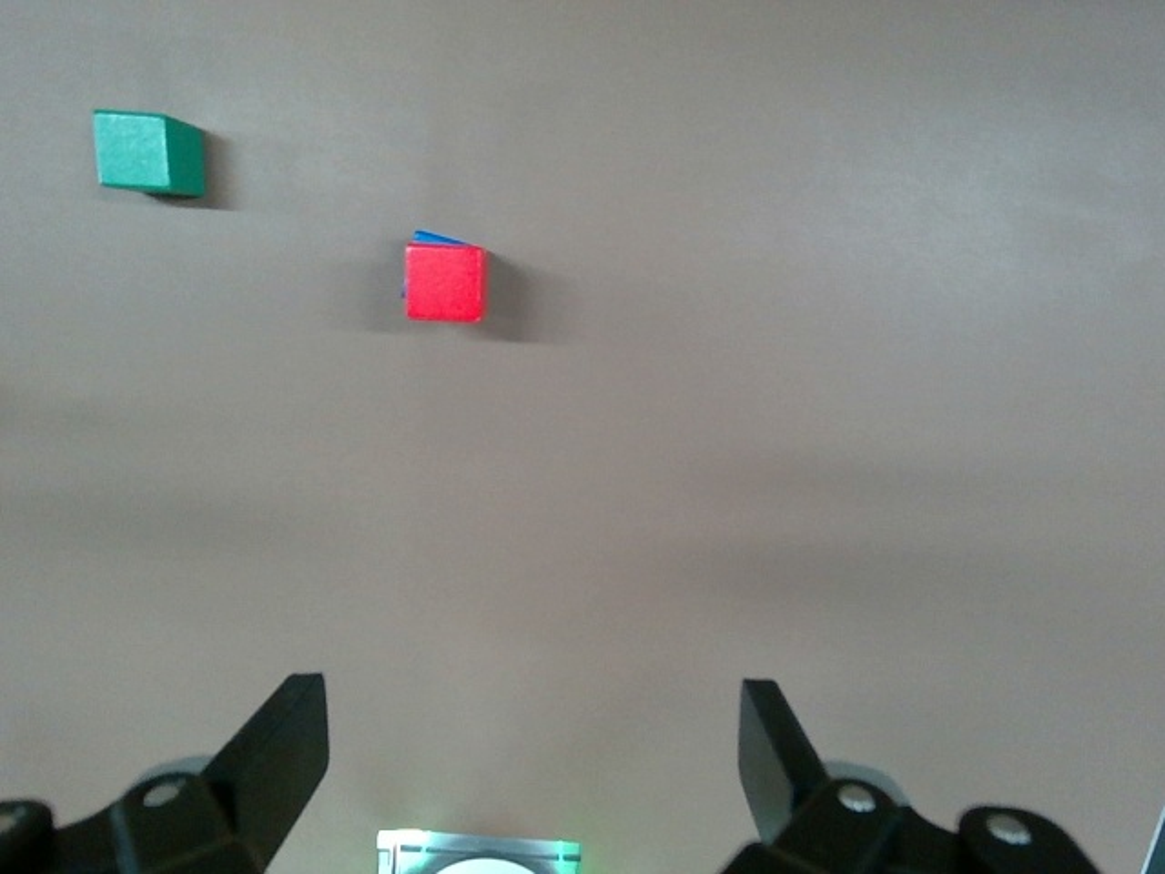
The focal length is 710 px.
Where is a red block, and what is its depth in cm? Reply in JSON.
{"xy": [443, 274], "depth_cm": 48.5}
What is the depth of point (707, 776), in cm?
66.7
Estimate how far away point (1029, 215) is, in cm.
55.9
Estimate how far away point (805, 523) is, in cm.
61.2
